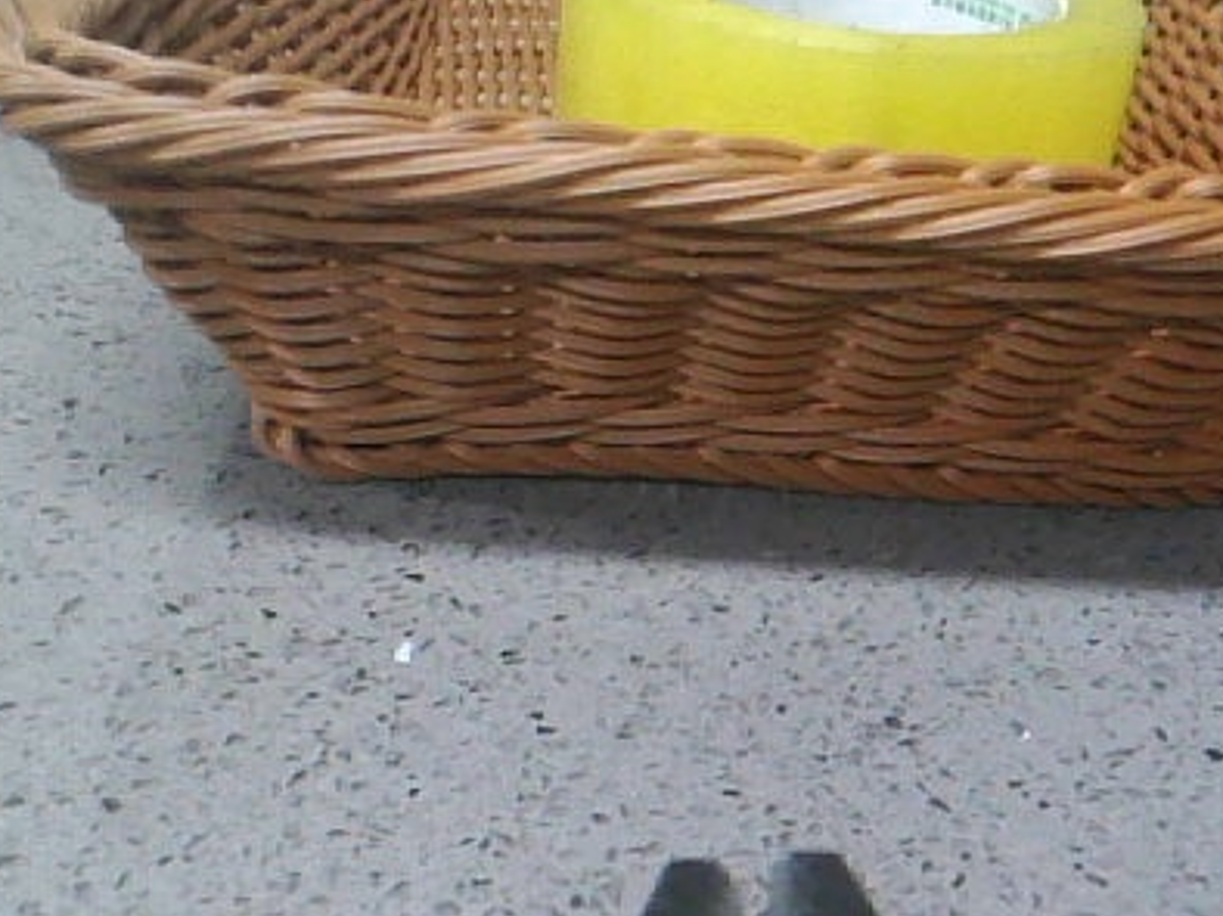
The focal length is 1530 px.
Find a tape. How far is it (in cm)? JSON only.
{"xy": [656, 29], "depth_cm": 25.4}
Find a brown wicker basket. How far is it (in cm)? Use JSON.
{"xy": [442, 277], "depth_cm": 20.8}
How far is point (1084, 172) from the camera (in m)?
0.201
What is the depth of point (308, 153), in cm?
18.4
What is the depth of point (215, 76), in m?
0.189
